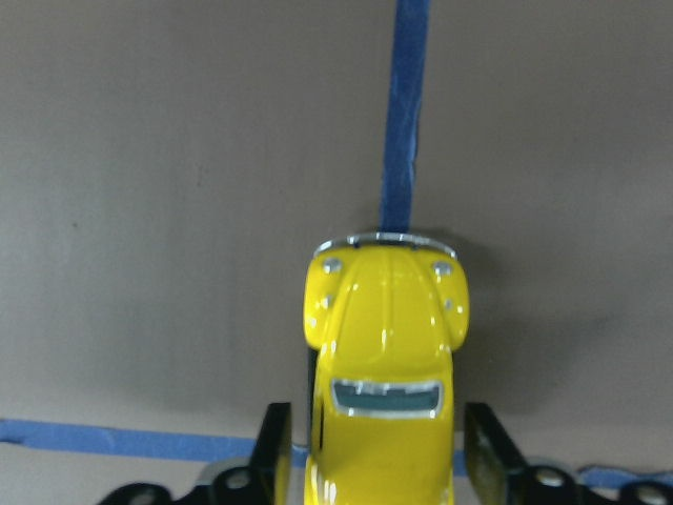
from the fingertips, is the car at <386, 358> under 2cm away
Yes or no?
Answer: no
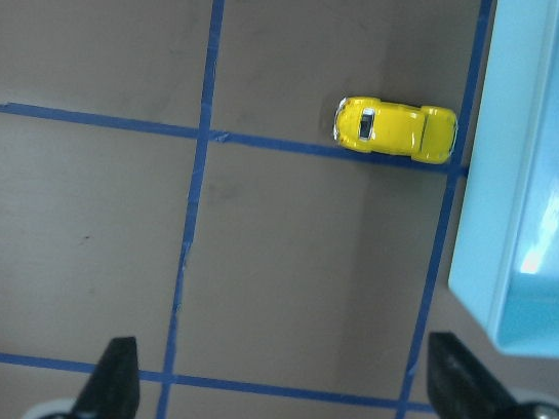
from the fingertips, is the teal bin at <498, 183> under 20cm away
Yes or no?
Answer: no
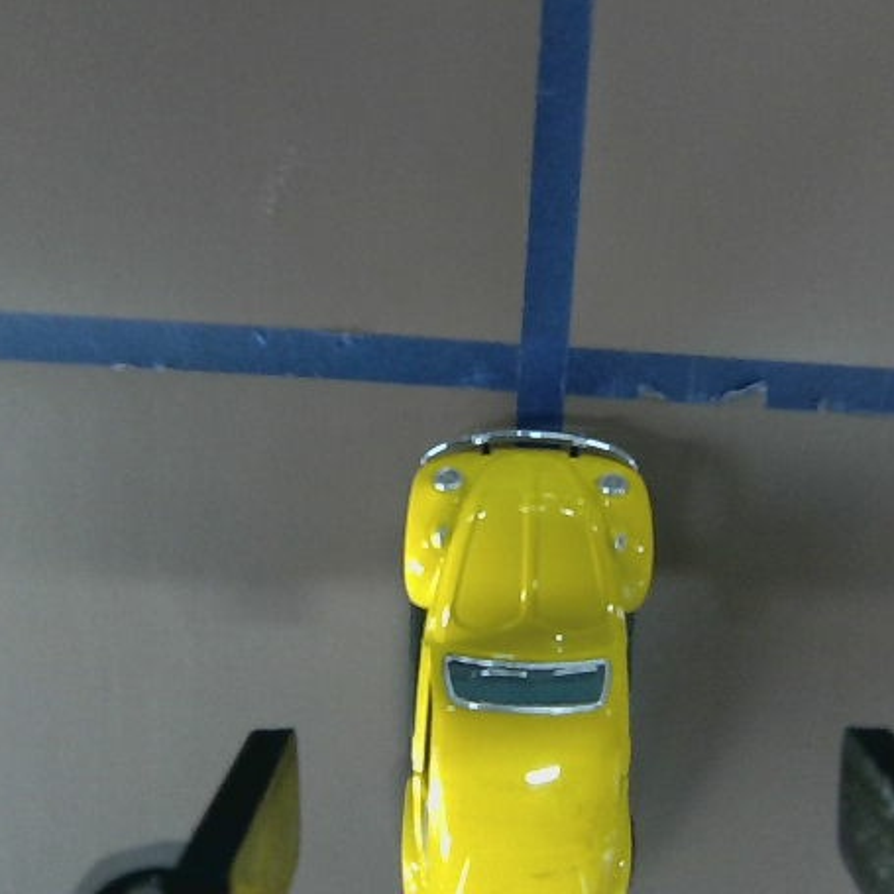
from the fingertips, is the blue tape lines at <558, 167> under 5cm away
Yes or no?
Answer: no
